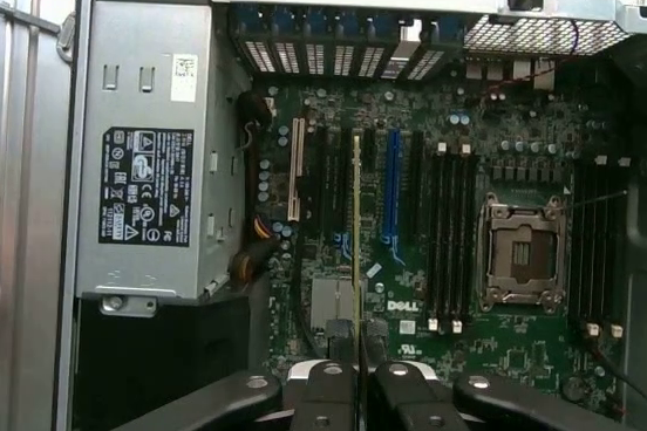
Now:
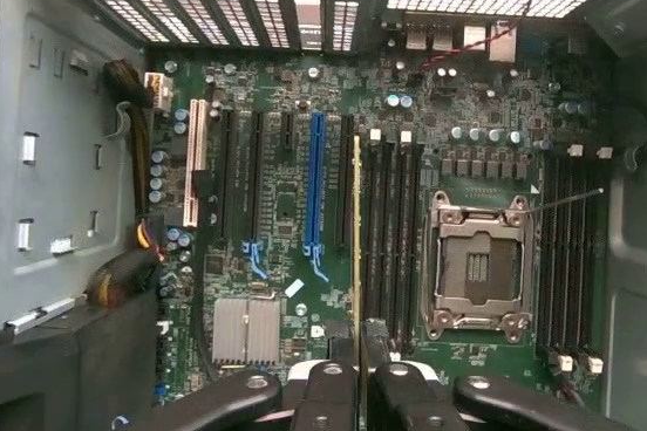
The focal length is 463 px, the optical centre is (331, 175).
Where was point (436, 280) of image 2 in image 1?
[488, 263]
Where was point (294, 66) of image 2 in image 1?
[373, 90]
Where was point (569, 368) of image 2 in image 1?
[595, 333]
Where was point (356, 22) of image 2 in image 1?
[436, 63]
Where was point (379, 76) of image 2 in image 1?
[441, 99]
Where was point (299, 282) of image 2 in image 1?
[378, 266]
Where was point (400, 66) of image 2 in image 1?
[460, 92]
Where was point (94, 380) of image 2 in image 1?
[251, 334]
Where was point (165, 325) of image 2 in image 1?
[270, 300]
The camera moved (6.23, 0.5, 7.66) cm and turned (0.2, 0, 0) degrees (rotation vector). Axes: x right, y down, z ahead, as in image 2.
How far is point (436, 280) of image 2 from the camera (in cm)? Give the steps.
Same point in image 1: (488, 263)
Lens distortion: small
Without the rotation = (488, 263) rotated by (-0.2, 0, 0) degrees = (488, 265)
Parallax in x = 488 - 436 = 52 px
Pixels from centre = 488 - 331 = 157 px
Depth = (focal length × move right - pixels from centre × move ahead) / parallax = (463 × 6.23 - 157 × 7.66) / 52 = (2884.49 - 1202.62) / 52 = 1681.87 / 52 = 32.3 cm
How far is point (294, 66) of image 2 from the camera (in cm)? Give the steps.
Same point in image 1: (373, 90)
Lens distortion: small
Without the rotation = (373, 90) rotated by (-0.2, 0, 0) degrees = (373, 92)
Parallax in x = 373 - 294 = 79 px
Pixels from centre = 373 - 331 = 42 px
Depth = (focal length × move right - pixels from centre × move ahead) / parallax = (463 × 6.23 - 42 × 7.66) / 79 = (2884.49 - 321.72) / 79 = 2562.77 / 79 = 32.4 cm
